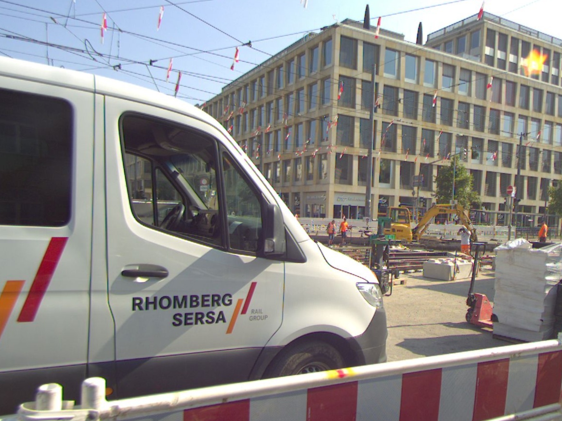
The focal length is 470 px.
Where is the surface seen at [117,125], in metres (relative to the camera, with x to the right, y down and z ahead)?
(-0.88, -0.44, 2.72)

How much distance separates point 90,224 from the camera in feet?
8.46

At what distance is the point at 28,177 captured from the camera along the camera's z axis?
95.1 inches

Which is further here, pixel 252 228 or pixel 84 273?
pixel 252 228

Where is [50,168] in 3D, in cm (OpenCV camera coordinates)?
(-116, -20, 255)

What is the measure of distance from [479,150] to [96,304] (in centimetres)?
6056

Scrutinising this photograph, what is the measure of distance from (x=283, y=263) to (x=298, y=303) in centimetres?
29

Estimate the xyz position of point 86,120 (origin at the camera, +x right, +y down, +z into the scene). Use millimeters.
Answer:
(-1008, -450, 2631)

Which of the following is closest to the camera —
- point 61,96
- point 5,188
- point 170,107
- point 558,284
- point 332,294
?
point 5,188

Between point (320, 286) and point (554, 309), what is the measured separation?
4.00 metres

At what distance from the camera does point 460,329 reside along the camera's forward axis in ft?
21.7

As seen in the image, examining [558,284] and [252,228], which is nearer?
[252,228]

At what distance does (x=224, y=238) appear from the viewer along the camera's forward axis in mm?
2955

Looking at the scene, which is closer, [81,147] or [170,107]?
[81,147]

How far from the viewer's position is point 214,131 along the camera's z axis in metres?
2.99

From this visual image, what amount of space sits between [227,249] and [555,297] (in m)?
4.62

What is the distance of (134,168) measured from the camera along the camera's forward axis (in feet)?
8.85

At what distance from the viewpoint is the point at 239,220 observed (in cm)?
305

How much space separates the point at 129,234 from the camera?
106 inches

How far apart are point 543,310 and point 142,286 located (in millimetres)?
5111

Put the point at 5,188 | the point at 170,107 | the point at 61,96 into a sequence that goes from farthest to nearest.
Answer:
the point at 170,107
the point at 61,96
the point at 5,188

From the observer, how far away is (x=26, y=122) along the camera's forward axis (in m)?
2.52

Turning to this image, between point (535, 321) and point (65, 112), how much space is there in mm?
5594
